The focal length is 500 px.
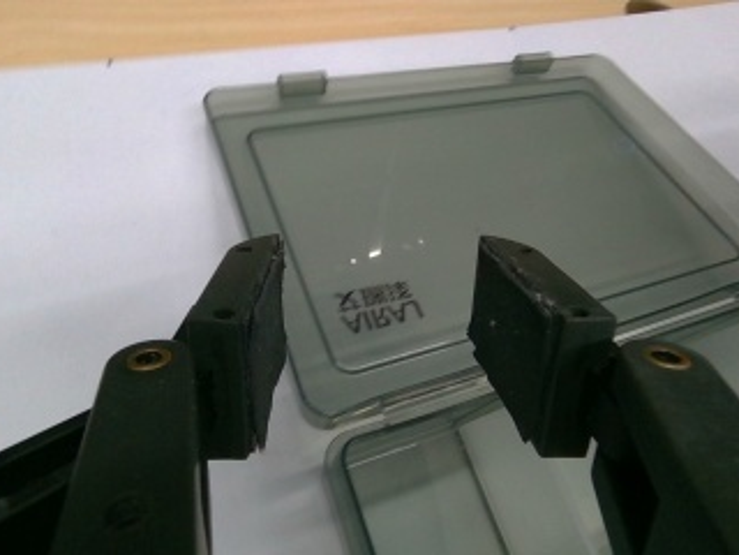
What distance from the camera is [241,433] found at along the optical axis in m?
0.08

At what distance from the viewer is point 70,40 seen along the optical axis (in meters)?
0.23

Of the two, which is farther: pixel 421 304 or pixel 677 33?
pixel 677 33

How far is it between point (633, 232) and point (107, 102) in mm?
226

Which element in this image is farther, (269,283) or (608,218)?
(608,218)

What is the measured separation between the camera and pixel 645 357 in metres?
0.07

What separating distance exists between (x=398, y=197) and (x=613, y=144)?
0.396 feet

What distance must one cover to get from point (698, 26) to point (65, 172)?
14.29 inches

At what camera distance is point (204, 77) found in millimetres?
209

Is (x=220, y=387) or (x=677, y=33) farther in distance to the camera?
(x=677, y=33)

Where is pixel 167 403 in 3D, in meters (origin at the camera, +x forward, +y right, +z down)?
(0.064, -0.026, 0.016)

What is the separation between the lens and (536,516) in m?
0.16

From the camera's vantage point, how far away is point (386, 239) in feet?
0.63

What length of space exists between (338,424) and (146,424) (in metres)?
0.10

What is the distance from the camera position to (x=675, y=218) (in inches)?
9.19

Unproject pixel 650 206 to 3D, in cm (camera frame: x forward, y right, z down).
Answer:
(23.3, 12.8, -3.2)

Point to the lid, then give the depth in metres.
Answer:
[483,195], 0.212 metres

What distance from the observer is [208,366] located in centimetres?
7.6
